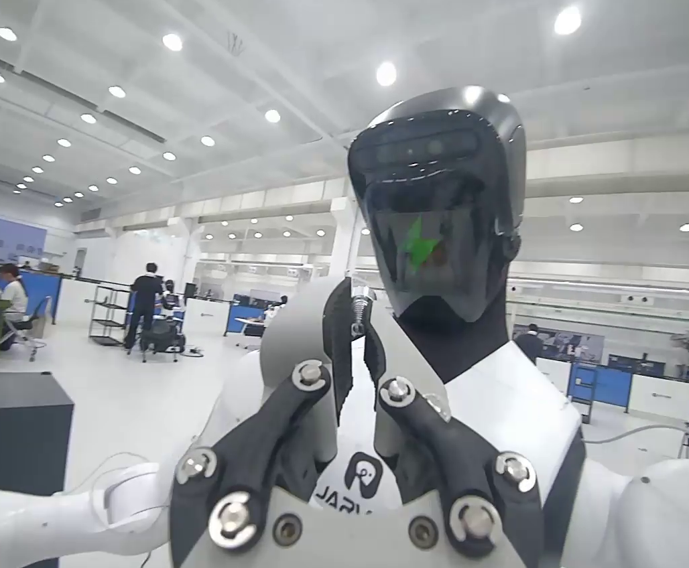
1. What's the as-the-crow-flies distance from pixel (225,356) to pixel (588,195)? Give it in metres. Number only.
6.85
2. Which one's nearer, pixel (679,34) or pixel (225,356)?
pixel (679,34)
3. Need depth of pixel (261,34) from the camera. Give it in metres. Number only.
3.86
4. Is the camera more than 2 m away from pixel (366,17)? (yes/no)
yes
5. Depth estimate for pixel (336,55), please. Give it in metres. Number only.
4.01
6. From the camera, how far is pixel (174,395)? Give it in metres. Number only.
3.69
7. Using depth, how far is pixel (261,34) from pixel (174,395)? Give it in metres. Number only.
4.36
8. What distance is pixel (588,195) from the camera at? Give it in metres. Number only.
5.11
